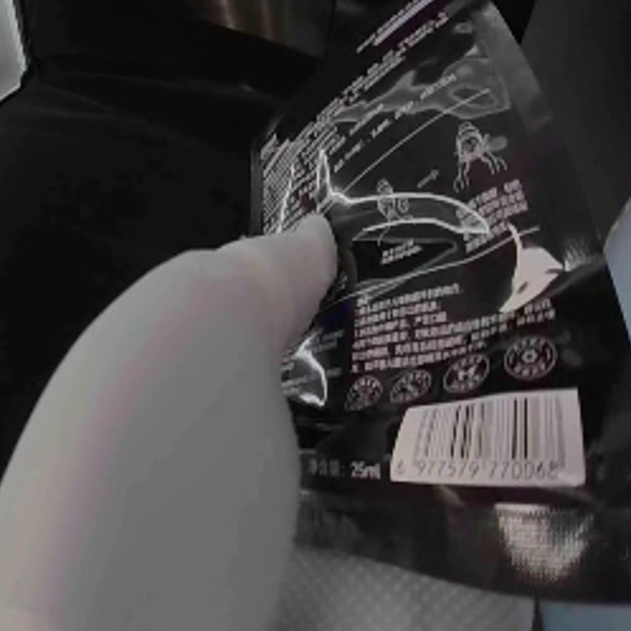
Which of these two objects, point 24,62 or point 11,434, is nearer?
point 11,434

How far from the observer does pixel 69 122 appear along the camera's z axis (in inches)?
35.25

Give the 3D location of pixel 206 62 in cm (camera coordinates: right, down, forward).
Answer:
(-32.4, -66.6, 97.2)

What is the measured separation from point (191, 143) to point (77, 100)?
1.703 feet

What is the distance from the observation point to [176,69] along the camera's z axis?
985 millimetres

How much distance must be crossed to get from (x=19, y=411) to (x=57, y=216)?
44.4 cm

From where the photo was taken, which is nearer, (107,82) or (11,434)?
(11,434)

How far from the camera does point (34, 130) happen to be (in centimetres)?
84.4

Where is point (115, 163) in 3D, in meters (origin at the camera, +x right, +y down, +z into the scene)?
(-0.563, -0.362, 0.846)

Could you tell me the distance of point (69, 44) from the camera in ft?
2.901

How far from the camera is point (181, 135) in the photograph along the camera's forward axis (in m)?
0.965

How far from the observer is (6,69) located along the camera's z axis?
836mm

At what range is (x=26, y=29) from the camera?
814 millimetres

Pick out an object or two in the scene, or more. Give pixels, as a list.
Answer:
- packet (444, 295)

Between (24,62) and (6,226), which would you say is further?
(24,62)

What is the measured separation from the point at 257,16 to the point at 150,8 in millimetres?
344

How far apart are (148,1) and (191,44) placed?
0.181 metres

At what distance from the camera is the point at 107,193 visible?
78.6 centimetres
